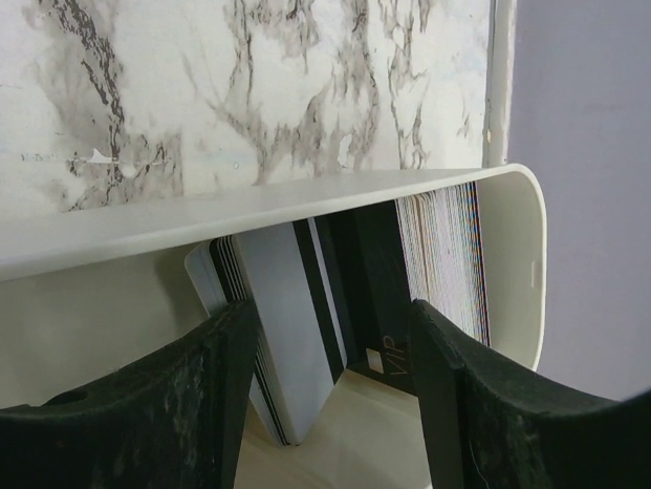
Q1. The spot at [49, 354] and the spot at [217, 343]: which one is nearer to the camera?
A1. The spot at [217, 343].

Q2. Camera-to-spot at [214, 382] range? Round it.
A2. 10 cm.

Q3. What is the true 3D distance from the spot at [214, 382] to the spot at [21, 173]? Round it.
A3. 8 cm.

